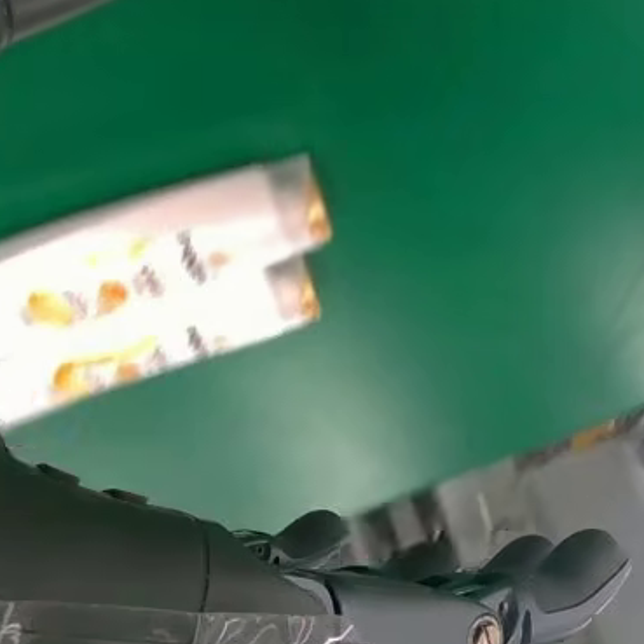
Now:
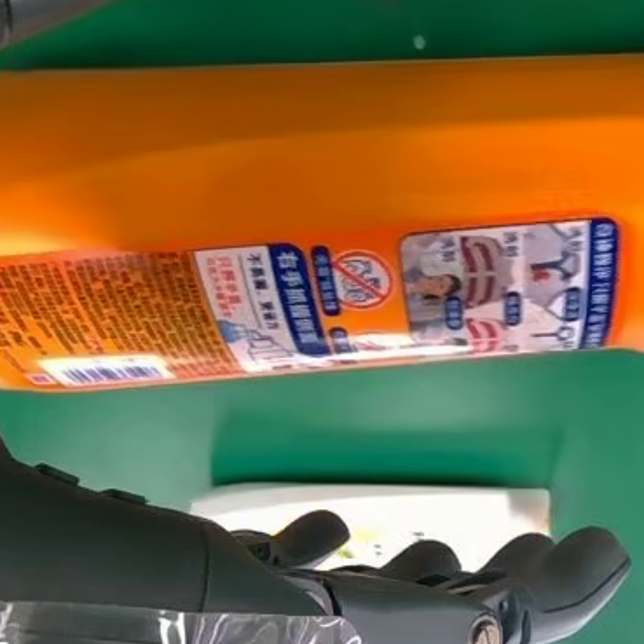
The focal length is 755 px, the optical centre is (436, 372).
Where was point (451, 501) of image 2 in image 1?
[208, 196]
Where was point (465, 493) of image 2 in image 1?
[219, 181]
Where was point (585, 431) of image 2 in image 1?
[316, 64]
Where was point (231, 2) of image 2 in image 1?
out of view
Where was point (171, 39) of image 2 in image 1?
out of view
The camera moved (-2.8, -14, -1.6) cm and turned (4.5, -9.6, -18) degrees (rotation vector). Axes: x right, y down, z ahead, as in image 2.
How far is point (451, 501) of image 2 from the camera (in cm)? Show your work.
Match in image 1: (208, 196)
Lens distortion: small
Corrected for the turn = (208, 196) rotated by (-4.5, 9.6, 18) degrees = (394, 221)
Parallax in y = 221 - 501 = -280 px
Pixels from centre = 221 - 372 = -151 px
Depth = (focal length · move down - pixels from centre · move ahead) / parallax = (755 · (-14) - (-151) · (-1.6)) / (-280) = (-10570 - 241.6) / (-280) = -10811.6 / (-280) = 38.6 cm
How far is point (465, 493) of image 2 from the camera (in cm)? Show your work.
Match in image 1: (219, 181)
Lens distortion: small
Corrected for the turn = (219, 181) rotated by (-4.5, 9.6, 18) degrees = (408, 211)
Parallax in y = 211 - 493 = -282 px
Pixels from centre = 211 - 372 = -161 px
Depth = (focal length · move down - pixels from centre · move ahead) / parallax = (755 · (-14) - (-161) · (-1.6)) / (-282) = (-10570 - 257.6) / (-282) = -10827.6 / (-282) = 38.4 cm
